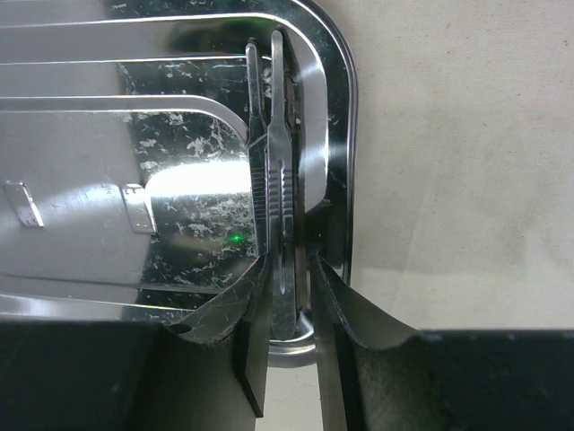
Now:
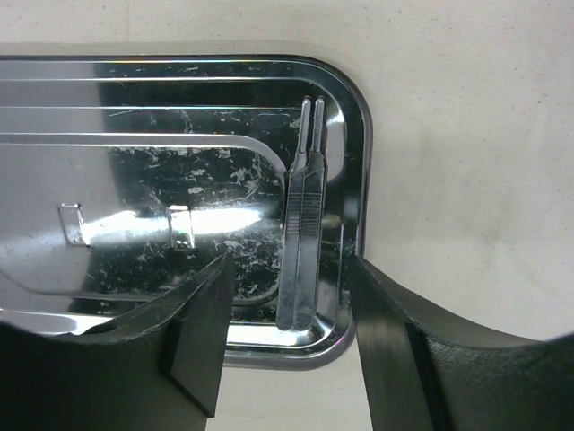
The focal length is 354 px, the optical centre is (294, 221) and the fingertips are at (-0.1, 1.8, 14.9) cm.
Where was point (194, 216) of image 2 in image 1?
[151, 196]
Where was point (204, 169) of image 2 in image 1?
[155, 139]
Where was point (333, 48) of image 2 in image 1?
out of view
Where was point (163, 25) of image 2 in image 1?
out of view
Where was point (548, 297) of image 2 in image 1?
out of view
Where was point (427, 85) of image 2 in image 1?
[439, 16]
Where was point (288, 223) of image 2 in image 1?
[255, 205]
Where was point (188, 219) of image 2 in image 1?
[145, 199]
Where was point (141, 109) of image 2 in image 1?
[71, 65]
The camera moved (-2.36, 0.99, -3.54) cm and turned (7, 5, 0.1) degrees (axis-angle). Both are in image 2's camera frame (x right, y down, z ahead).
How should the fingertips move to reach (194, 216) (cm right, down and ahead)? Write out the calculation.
Match in image 1: (151, 196)
Lens distortion: small
Corrected for the turn = (151, 196) rotated by (-7, -5, -0.1) degrees = (114, 239)
Disparity in x = 114 - 194 = -80 px
Pixels from centre = 114 - 294 = -180 px
Depth = (focal length × move right - pixels from centre × move ahead) / disparity = (354 × (-2.36) - (-180) × (-3.54)) / (-80) = (-835.44 - 637.2) / (-80) = -1472.64 / (-80) = 18.4 cm
Right of the camera = (x - centre x) × depth / focal length = (194 - 294) × 18.4 / 354 = -5.2 cm
Down from the camera = (y - centre y) × depth / focal length = (216 - 221) × 18.4 / 354 = -0.3 cm
Offset = (right, down, depth) - fingertips = (-5.2, -0.3, 18.4) - (-0.1, 1.8, 14.9) = (-5.1, -2.1, 3.5) cm
Is that point where the fingertips would close? no
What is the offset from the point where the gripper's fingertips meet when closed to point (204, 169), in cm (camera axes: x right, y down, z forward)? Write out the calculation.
Match in image 1: (155, 139)
Lens distortion: small
Corrected for the turn = (155, 139) rotated by (-7, -5, -0.1) degrees = (121, 182)
Disparity in x = 121 - 204 = -83 px
Pixels from centre = 121 - 294 = -173 px
Depth = (focal length × move right - pixels from centre × move ahead) / disparity = (354 × (-2.36) - (-173) × (-3.54)) / (-83) = (-835.44 - 612.42) / (-83) = -1447.86 / (-83) = 17.4 cm
Right of the camera = (x - centre x) × depth / focal length = (204 - 294) × 17.4 / 354 = -4.4 cm
Down from the camera = (y - centre y) × depth / focal length = (169 - 221) × 17.4 / 354 = -2.6 cm
Offset = (right, down, depth) - fingertips = (-4.4, -2.6, 17.4) - (-0.1, 1.8, 14.9) = (-4.3, -4.4, 2.5) cm
Is that point where the fingertips would close? no
